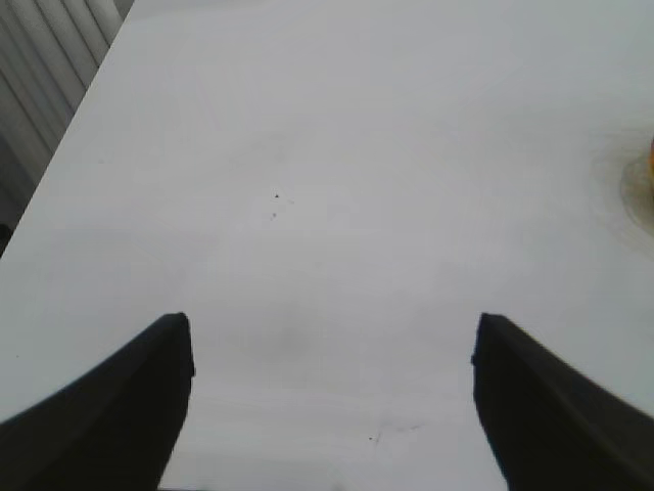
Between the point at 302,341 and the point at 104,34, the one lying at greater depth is the point at 104,34.
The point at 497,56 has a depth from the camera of 0.529 meters.
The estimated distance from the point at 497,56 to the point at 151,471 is 0.520 meters.
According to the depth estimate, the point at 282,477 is 0.304 meters from the camera.
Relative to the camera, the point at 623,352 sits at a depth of 0.347 meters.
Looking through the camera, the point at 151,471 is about 0.102 meters away.
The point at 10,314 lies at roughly 0.364 meters from the camera.
